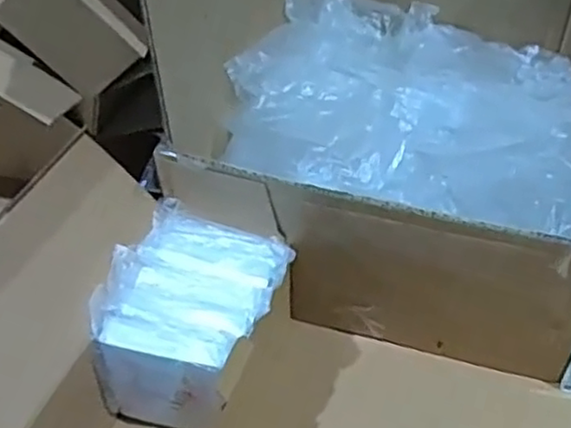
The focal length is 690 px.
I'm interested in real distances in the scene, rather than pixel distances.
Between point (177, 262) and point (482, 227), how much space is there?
0.671 feet

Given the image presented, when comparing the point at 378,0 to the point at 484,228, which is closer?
the point at 484,228

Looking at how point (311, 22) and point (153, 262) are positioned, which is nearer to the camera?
point (153, 262)

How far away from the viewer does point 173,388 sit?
45.6cm

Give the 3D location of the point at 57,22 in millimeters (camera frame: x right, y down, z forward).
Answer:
(-163, -139, 499)

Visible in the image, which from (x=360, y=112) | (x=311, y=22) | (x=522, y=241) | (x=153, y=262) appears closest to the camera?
(x=522, y=241)

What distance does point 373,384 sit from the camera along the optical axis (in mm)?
565

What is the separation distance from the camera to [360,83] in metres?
0.548

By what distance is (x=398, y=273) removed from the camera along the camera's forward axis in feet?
1.614

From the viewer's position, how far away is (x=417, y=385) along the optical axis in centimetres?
56.6

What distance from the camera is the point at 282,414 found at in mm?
494

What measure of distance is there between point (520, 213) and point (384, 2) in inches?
11.45

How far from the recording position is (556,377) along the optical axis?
0.506 metres

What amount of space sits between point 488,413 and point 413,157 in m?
0.229

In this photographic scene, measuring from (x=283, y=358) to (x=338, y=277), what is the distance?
0.072m

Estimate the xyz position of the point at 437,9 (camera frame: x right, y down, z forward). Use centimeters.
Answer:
(14.5, -19.5, 63.7)

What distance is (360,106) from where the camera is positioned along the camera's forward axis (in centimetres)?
53.5

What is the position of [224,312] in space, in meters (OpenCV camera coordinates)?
(-0.038, 0.061, 0.441)

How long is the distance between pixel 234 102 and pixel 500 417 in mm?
330

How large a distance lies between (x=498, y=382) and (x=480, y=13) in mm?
333

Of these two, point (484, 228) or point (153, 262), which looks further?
point (153, 262)

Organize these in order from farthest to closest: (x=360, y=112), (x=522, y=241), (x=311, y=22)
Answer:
(x=311, y=22)
(x=360, y=112)
(x=522, y=241)

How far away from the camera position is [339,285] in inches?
20.22
